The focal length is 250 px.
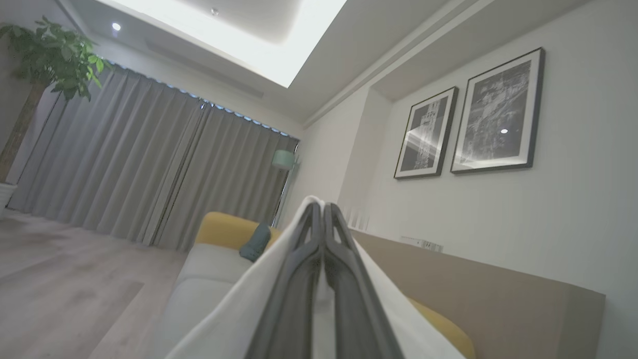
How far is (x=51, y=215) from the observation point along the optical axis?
9.332ft

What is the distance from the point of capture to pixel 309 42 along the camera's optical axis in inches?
94.97

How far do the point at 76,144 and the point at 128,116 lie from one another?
0.680 metres

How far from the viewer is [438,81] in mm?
1873

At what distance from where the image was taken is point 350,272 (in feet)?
0.231

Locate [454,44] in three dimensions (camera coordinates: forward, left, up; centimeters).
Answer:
(158.7, -85.1, 84.9)

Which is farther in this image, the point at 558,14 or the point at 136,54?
the point at 136,54

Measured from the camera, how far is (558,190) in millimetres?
938

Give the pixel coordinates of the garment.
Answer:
(221, 323)

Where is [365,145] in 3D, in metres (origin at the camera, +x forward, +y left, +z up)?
(2.226, -0.407, 0.297)

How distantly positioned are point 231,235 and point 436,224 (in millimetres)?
2100

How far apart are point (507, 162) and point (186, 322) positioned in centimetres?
152.2

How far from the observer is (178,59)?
342.7cm

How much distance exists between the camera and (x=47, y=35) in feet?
7.390

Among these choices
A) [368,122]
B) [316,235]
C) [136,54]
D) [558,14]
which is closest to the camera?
[316,235]

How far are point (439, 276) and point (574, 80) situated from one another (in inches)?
39.21

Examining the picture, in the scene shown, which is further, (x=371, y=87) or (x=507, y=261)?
(x=371, y=87)

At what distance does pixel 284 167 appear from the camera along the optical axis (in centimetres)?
349.6
